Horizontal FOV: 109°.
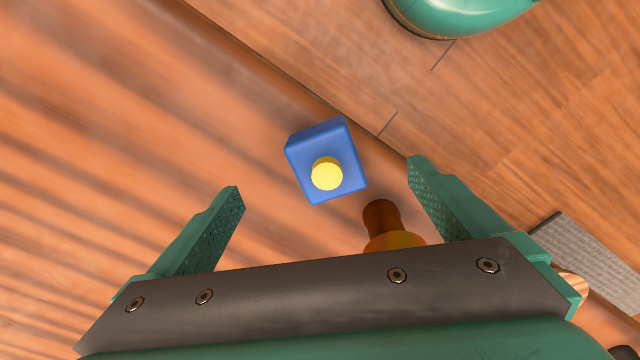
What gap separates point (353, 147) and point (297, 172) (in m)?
0.045

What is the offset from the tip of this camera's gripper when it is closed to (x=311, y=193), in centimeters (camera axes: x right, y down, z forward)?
(-0.7, 0.8, 2.9)

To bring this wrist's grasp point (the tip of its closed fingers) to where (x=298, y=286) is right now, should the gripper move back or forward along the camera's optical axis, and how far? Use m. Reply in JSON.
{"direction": "back", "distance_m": 0.094}

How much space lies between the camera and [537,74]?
850mm

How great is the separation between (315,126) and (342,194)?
0.190ft

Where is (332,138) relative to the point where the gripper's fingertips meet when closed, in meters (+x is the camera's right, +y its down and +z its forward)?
(0.008, -0.032, 0.008)

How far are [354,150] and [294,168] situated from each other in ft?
0.151

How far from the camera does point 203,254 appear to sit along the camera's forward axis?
0.109m

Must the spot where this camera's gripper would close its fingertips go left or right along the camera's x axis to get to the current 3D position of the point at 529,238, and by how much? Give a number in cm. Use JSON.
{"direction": "right", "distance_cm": 6.4}

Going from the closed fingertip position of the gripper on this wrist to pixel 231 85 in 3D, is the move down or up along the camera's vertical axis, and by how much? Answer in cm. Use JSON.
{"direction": "up", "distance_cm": 7.6}

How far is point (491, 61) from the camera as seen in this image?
83.4 centimetres

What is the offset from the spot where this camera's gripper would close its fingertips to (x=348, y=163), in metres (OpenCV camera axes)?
(0.020, -0.015, 0.017)

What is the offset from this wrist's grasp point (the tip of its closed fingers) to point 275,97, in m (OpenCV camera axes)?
(-0.036, -0.068, 0.030)

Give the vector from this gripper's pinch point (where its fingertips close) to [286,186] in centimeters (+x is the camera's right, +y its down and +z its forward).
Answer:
(-3.3, 0.3, 6.7)

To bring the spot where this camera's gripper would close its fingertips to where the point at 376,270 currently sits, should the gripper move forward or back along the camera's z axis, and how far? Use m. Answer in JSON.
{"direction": "back", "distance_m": 0.094}

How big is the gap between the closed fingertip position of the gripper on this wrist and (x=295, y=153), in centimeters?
3.2

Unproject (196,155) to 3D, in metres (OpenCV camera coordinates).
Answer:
(-0.111, -0.022, 0.207)

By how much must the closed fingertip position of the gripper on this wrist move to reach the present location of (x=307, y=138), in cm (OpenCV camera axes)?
(-1.0, -3.2, 1.1)

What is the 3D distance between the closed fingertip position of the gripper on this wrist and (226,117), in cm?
10.3

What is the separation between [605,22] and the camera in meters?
0.773
